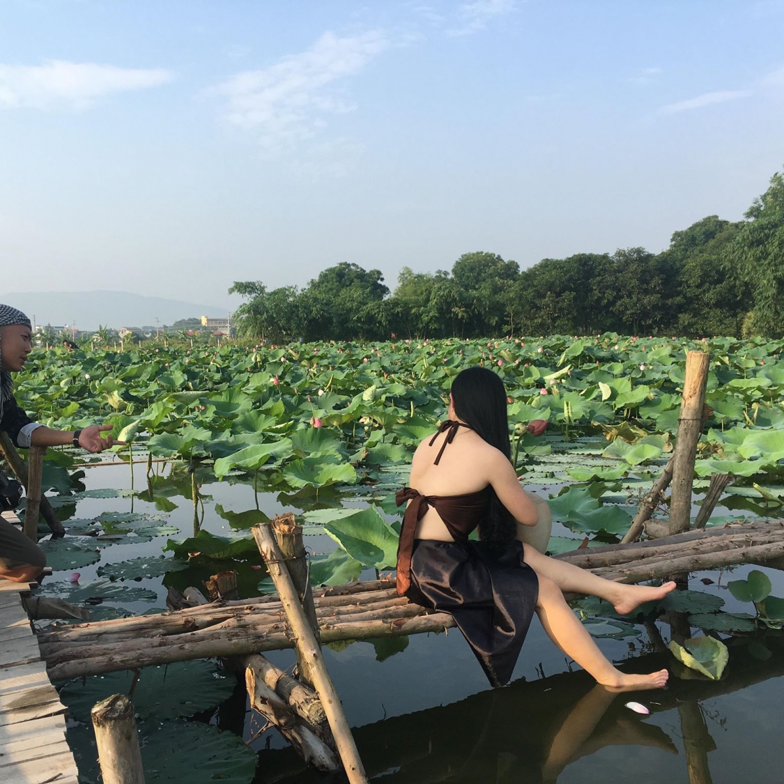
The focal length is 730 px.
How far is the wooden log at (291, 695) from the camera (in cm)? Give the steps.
Edge pixels: (249, 654), (327, 724)
Real span ≈ 27.3 cm
Span in pixels = √((327 - 249)² + (724 - 654)²) = 105 px
Distance = focal length · real span / span in pixels = 730 · 27.3 / 105 = 189.8 cm
